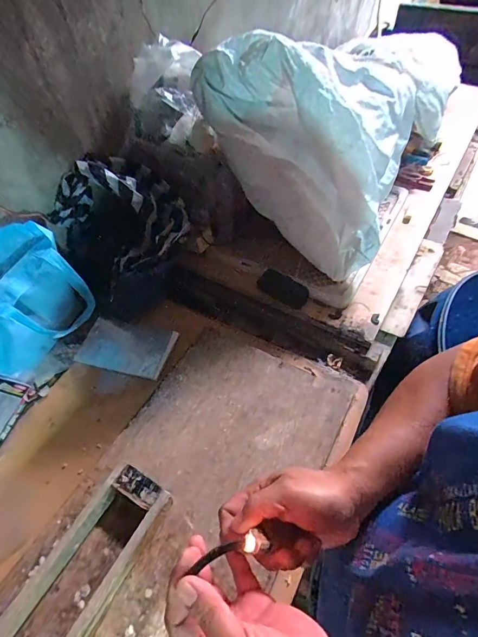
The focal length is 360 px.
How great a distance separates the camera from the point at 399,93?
0.78 m

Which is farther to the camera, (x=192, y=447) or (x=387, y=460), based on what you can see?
(x=192, y=447)

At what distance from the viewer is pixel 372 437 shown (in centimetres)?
36.3

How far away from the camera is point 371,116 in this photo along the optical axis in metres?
0.72

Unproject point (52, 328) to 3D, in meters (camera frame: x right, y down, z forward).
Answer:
(-0.356, 0.019, 0.697)

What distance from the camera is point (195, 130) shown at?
0.68m

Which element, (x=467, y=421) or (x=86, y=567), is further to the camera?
(x=86, y=567)

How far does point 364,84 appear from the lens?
0.74 meters

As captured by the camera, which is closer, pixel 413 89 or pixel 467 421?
pixel 467 421

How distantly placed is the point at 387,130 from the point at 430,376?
64.1cm

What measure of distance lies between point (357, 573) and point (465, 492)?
0.437 ft

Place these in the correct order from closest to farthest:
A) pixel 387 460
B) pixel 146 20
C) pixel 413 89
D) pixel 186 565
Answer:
pixel 186 565 → pixel 387 460 → pixel 146 20 → pixel 413 89

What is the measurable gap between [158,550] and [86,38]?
847mm

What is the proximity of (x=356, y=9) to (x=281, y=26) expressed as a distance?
403mm

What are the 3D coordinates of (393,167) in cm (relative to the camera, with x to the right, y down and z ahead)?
(36.1, -35.5, 85.3)

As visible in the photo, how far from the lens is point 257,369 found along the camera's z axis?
64.4cm

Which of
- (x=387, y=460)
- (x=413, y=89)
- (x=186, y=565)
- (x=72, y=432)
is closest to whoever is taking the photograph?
(x=186, y=565)

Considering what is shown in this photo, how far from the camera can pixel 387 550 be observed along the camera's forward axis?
31.0cm

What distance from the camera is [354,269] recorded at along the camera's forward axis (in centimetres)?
78.0

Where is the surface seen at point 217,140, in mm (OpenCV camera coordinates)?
(-40, -325, 663)

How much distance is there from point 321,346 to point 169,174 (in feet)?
1.63

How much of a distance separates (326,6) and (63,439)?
1518mm

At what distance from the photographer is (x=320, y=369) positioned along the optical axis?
27.28 inches
